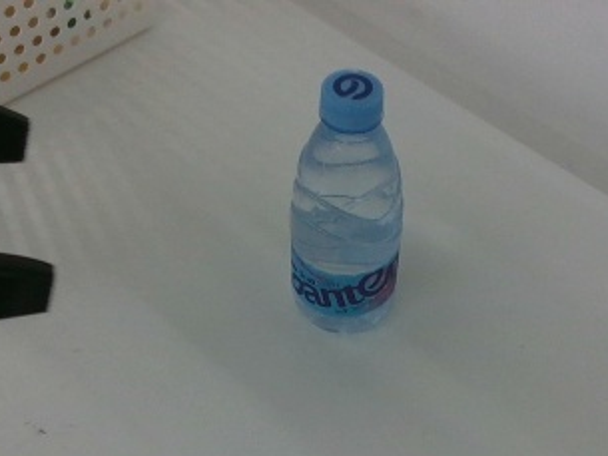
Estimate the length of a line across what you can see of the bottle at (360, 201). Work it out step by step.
Actual span ≈ 6.0 cm
Endpoints: (294, 201), (401, 201)
Apparent span = 401 − 294 = 107 px
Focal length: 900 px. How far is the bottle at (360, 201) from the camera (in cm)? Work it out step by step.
Depth = focal length × actual span ÷ apparent span = 900 × 6.0 ÷ 107 = 50.5 cm
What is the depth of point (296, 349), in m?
0.565
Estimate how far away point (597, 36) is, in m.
0.660
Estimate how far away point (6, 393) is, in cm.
53.9
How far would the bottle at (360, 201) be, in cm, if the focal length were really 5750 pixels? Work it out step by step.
Depth = focal length × actual span ÷ apparent span = 5750 × 6.0 ÷ 107 = 322.4 cm
